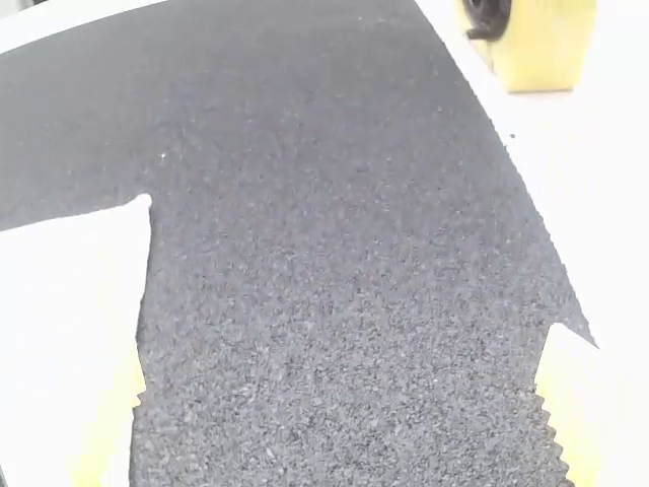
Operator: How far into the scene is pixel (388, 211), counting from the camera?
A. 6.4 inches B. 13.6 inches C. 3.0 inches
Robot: B
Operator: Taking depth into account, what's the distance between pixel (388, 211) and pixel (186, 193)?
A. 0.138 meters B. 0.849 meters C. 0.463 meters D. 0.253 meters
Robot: A
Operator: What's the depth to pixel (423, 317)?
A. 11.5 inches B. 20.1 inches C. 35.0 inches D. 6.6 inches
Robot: A
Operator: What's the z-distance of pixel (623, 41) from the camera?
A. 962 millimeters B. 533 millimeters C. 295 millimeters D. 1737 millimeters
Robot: B
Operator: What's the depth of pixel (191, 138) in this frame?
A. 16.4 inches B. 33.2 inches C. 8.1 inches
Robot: A
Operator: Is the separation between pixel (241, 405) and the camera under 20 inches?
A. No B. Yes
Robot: B
